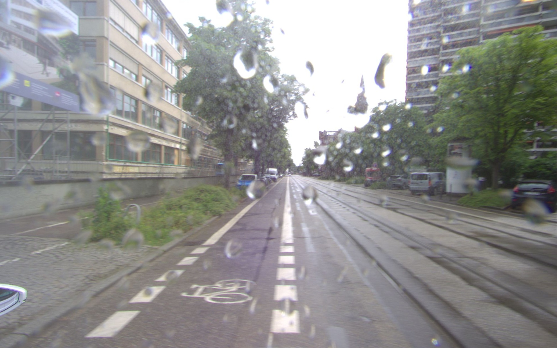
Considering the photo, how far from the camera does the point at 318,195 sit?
20904 millimetres

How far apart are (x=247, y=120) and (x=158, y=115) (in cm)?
2555

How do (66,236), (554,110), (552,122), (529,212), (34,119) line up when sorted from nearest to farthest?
1. (66,236)
2. (529,212)
3. (554,110)
4. (552,122)
5. (34,119)

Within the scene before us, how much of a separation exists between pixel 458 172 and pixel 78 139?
1251 inches

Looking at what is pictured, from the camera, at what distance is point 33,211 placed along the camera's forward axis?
8.28 meters

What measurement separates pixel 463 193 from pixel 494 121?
5400mm

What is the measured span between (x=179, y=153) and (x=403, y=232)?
40.2 m

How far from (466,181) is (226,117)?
17.4 m

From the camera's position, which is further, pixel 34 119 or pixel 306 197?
pixel 34 119

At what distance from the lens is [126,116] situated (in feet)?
94.3

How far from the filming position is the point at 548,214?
12809 millimetres

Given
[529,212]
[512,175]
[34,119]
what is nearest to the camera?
[529,212]

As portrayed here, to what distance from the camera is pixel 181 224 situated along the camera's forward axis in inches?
301

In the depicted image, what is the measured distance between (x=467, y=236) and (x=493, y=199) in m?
10.0

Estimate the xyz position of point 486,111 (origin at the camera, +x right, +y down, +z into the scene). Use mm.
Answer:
(13214, -4144, 18120)

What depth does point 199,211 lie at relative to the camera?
26.3ft

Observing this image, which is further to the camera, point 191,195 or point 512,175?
point 512,175

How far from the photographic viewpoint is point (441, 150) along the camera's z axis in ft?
133

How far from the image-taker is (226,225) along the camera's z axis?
857 centimetres

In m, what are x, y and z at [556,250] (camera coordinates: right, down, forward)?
(5.89, 1.45, 6.04)

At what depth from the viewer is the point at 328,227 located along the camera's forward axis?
7944 millimetres

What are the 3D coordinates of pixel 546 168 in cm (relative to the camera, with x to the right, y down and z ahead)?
(1820, -68, 1939)
